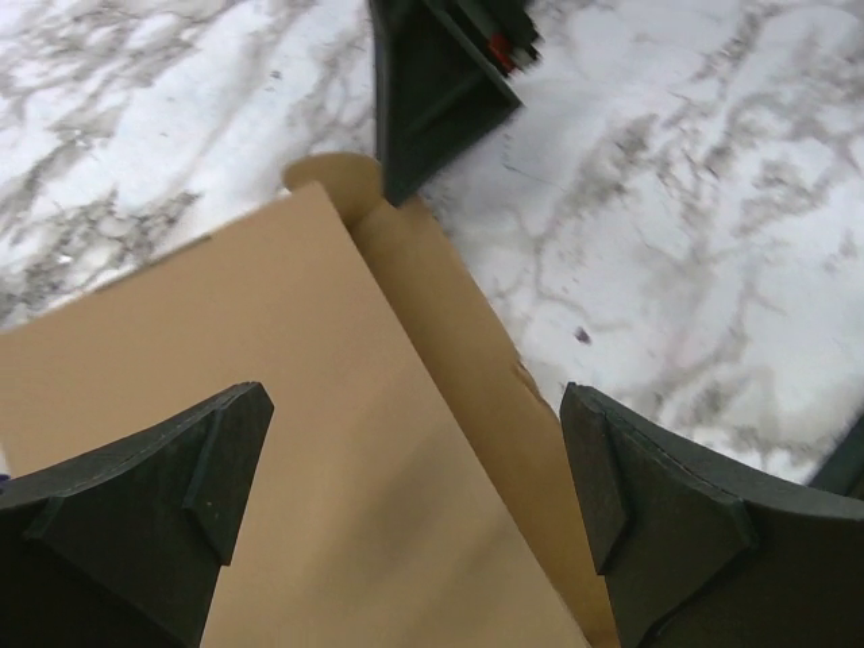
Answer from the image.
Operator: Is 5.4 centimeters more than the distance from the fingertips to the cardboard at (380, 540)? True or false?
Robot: false
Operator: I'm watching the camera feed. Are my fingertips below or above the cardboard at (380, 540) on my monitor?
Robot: above
